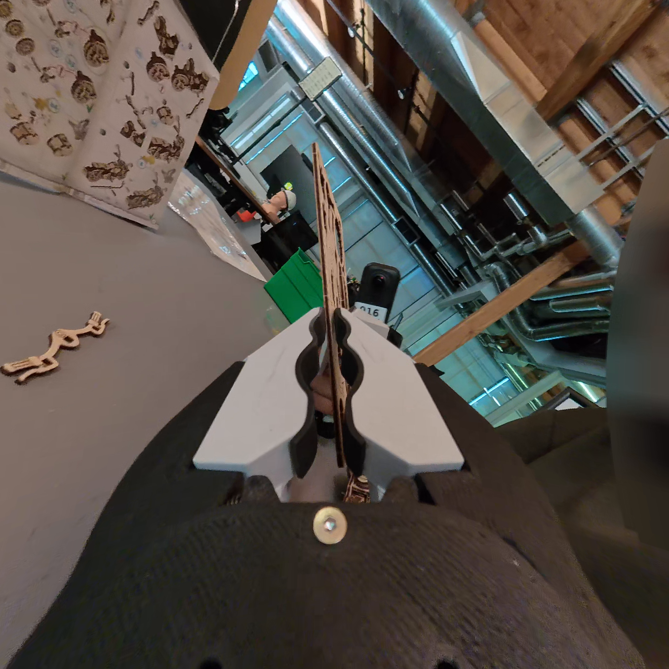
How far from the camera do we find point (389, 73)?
3.685 meters

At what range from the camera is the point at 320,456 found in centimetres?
28.8

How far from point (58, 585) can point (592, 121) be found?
370.0 centimetres

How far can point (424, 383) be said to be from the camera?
0.087 meters

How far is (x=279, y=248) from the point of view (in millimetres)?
3217

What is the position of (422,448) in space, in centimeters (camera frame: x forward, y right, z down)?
(6.8, 2.1, 2.8)

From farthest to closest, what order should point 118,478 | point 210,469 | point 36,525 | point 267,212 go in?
point 267,212 → point 118,478 → point 36,525 → point 210,469

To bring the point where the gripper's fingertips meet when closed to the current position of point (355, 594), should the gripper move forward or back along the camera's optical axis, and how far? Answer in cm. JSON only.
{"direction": "back", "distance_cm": 11.0}

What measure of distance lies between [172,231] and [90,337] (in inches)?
9.31

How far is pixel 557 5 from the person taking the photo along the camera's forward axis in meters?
2.158

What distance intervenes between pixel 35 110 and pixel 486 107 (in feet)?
9.871

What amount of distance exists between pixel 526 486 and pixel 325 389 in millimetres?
213

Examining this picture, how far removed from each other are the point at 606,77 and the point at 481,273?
2.446 metres

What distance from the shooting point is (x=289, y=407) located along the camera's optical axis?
0.257 ft

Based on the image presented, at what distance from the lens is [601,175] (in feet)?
8.291

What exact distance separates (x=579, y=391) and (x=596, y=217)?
2.235 metres

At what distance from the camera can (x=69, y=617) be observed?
1.69 inches

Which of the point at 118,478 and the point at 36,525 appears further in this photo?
the point at 118,478

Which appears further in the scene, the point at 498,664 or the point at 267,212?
the point at 267,212

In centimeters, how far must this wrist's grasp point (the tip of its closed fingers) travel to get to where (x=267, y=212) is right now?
331.9

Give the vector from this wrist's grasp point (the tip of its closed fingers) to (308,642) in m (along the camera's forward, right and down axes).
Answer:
(-0.114, -0.004, 0.056)

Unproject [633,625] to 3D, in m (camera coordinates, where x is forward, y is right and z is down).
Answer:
(0.182, 0.194, 0.188)

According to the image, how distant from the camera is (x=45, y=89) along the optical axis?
168mm

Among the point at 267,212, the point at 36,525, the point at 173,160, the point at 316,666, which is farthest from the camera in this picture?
the point at 267,212

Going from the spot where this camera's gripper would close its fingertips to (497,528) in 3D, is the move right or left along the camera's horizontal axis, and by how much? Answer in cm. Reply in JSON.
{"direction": "right", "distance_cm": 3.1}

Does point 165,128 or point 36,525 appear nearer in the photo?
point 36,525

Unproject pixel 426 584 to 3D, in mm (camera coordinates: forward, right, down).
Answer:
(43, 14, 39)
